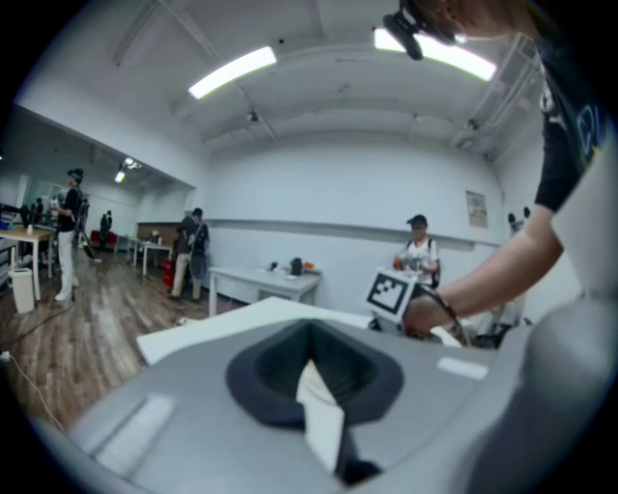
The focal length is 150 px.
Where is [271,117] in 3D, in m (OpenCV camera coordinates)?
(-0.614, -2.075, 1.821)

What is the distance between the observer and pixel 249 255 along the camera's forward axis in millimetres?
2366

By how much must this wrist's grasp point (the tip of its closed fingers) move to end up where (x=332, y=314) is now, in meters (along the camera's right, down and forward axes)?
(0.091, 0.245, 0.504)

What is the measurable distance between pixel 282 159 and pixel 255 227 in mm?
1240

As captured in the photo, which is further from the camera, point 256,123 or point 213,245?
point 213,245

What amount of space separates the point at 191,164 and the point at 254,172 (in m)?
1.444

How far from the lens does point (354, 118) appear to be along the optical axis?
1.717 metres

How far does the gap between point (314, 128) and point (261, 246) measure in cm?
218.3

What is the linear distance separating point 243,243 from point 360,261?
1930 millimetres

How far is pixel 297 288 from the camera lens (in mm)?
1087

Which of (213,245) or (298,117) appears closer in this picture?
(298,117)

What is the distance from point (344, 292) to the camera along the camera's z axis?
1.945m

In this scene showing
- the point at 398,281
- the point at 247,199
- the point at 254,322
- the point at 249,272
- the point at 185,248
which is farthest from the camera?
the point at 247,199

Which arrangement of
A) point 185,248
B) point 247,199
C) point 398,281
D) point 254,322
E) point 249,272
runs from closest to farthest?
point 398,281, point 254,322, point 249,272, point 185,248, point 247,199

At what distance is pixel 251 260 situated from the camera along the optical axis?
234.9 cm

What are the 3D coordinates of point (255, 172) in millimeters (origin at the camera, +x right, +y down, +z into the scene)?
(-978, -1339, 2333)

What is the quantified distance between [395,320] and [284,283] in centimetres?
112.6

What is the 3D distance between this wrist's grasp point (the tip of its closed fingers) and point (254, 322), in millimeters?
424

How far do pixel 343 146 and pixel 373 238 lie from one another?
1.515m

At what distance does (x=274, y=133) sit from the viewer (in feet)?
7.177

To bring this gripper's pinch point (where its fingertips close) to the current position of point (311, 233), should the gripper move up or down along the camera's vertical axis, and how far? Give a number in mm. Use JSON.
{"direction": "up", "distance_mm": 250}

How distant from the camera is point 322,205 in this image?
6.574 ft

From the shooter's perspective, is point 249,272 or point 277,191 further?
point 277,191

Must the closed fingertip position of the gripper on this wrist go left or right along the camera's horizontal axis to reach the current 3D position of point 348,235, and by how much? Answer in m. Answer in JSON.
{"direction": "right", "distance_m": 0.515}

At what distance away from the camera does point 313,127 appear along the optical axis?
6.661 ft

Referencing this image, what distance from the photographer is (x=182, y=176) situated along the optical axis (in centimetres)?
209.7

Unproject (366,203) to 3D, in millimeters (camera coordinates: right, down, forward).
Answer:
(759, -603, 1863)
